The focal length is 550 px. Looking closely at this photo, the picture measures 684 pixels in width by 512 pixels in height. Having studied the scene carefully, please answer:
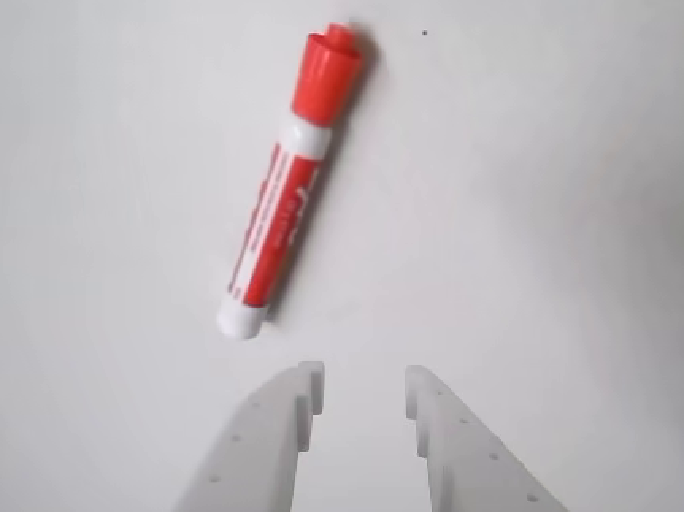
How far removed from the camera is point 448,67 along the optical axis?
0.18 meters

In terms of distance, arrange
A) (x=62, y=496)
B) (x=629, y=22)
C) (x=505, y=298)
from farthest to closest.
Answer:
(x=62, y=496), (x=505, y=298), (x=629, y=22)

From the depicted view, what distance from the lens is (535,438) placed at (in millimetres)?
229

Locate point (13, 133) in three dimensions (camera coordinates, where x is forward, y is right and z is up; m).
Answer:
(0.238, -0.133, 0.049)

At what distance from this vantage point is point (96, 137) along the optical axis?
8.99 inches

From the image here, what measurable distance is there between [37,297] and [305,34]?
0.19 metres

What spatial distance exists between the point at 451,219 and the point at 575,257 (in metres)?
0.05

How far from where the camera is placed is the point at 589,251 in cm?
19.3

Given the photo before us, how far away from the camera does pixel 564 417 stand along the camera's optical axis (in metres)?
0.22

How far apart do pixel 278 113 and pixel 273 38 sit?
0.94 inches

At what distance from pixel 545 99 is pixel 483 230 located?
4.8cm

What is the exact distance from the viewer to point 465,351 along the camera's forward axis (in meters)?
0.22

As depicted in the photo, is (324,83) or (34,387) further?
(34,387)

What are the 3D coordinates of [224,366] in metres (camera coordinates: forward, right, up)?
(0.265, -0.057, -0.054)

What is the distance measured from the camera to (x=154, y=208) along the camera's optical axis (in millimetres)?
237

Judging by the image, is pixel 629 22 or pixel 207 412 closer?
pixel 629 22

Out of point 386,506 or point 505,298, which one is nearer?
point 505,298

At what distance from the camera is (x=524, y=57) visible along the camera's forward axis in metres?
0.17

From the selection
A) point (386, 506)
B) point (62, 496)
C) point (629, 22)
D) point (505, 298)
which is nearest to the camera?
point (629, 22)

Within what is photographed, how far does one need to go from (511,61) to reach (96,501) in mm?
345

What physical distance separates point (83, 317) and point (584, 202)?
233mm

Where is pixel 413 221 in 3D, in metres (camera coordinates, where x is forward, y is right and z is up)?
(0.206, 0.027, 0.013)

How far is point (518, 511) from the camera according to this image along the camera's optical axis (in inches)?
3.21
